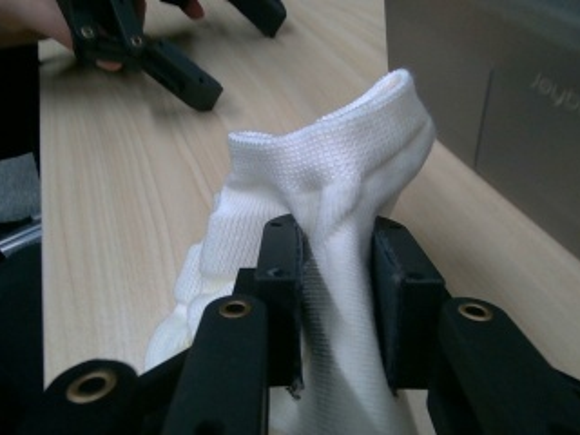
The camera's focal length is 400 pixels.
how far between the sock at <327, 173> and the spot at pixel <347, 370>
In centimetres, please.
4.3
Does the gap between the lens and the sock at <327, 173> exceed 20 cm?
nope
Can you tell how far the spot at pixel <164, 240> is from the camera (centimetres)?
17.7
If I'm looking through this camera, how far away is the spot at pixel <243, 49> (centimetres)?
26.8
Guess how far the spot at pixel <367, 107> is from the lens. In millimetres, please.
89
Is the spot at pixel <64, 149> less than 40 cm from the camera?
yep
